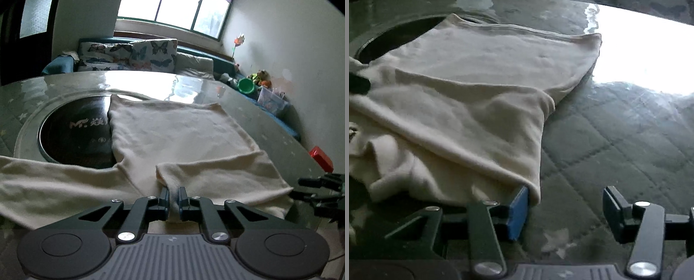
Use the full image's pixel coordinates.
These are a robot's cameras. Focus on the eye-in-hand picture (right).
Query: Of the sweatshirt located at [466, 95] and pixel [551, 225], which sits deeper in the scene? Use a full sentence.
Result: Given the sweatshirt located at [466, 95] and pixel [551, 225], the farther one from the lens is the sweatshirt located at [466, 95].
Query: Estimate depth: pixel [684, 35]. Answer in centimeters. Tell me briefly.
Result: The z-distance from the camera to pixel [684, 35] is 46.8 cm.
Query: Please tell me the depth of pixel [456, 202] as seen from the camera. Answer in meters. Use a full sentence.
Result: In this image, the depth of pixel [456, 202] is roughly 0.169 m.
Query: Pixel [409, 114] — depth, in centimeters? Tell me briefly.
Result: Pixel [409, 114] appears at a camera distance of 23.1 cm.
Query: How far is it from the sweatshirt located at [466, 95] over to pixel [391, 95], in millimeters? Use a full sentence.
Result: The actual distance between the sweatshirt located at [466, 95] and pixel [391, 95] is close to 86 mm.
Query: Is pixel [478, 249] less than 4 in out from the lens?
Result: Yes.
